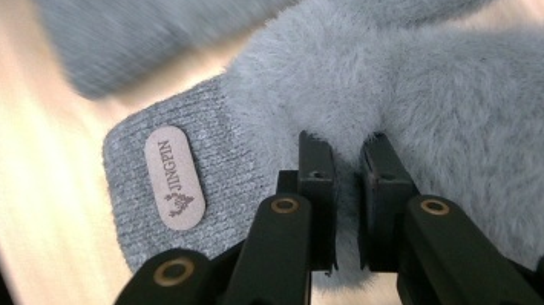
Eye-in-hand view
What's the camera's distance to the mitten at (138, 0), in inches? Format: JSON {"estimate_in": 5.9}
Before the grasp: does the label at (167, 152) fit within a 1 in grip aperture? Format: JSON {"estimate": true}
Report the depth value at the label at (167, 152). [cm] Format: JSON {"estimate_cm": 10.1}
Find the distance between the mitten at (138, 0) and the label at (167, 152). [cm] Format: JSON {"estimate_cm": 8.8}
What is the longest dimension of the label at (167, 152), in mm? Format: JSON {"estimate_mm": 32}
